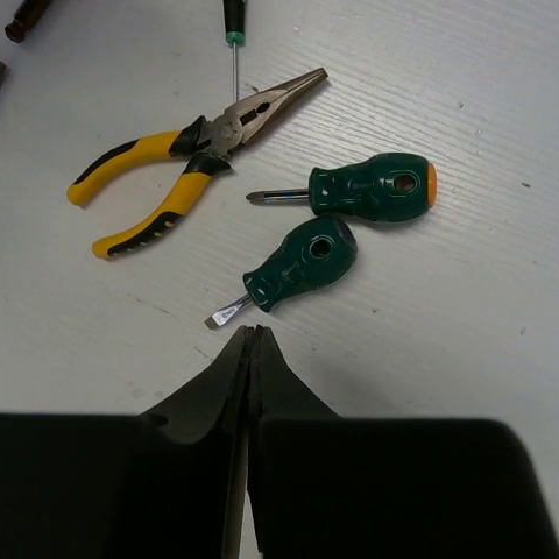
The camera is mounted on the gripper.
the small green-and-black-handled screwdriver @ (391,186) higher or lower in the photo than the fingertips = higher
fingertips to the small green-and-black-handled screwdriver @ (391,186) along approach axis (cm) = 8.8
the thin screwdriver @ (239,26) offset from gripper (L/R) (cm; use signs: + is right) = -1.4
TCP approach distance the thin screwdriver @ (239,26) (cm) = 18.3
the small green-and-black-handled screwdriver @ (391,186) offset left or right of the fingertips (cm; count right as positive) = 6.0
